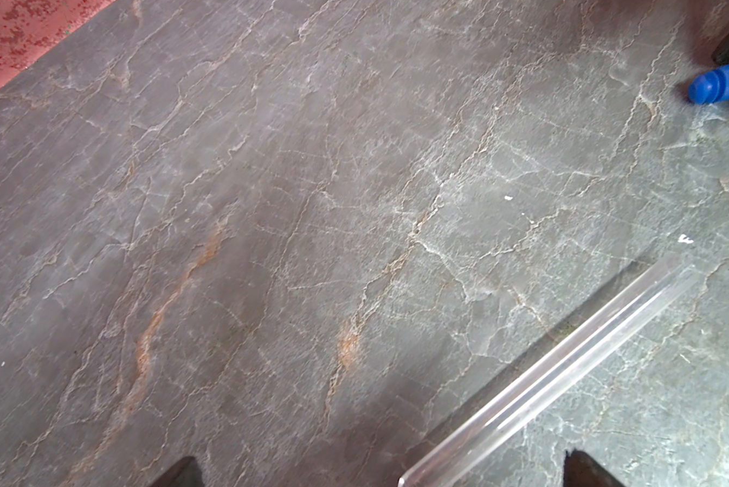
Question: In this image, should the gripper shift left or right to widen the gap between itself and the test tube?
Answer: left

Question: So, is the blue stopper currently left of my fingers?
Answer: No.

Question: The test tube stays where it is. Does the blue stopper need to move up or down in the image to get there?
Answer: down

